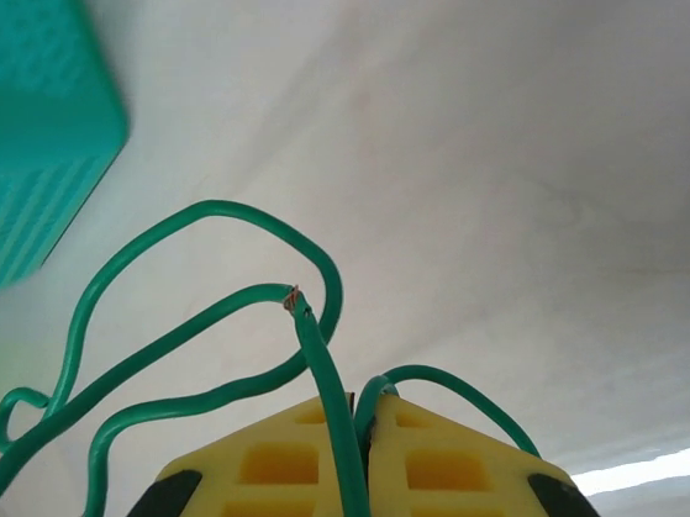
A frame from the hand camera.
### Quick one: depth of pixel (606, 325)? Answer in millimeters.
~123 mm

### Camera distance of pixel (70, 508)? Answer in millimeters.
~412 mm

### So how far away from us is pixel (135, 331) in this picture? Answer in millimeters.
~282 mm

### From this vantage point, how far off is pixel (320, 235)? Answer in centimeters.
~17.9 cm

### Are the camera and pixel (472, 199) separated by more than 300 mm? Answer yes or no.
no

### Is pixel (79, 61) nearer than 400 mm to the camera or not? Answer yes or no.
yes

